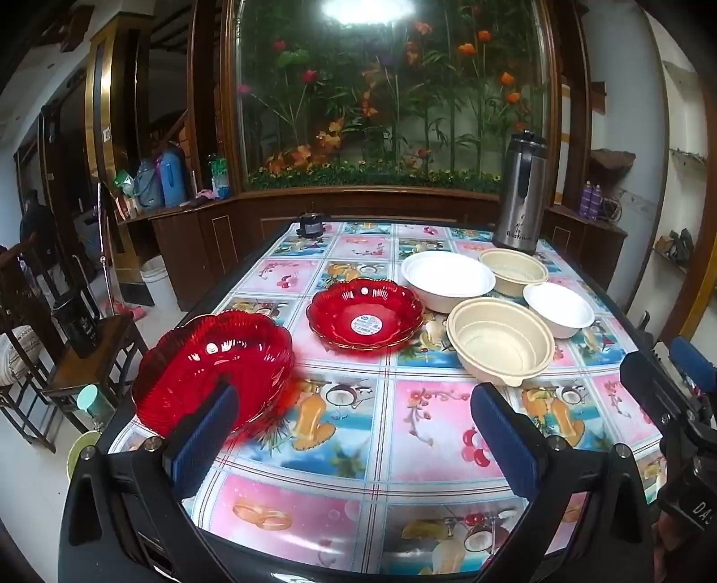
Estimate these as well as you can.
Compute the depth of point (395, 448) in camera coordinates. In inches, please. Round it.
around 9 inches
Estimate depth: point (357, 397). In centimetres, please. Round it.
around 29 centimetres
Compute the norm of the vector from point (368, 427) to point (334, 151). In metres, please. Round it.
around 1.37 metres
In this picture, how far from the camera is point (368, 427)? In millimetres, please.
around 253 millimetres
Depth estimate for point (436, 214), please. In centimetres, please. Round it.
around 133 centimetres
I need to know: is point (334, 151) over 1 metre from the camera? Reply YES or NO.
YES
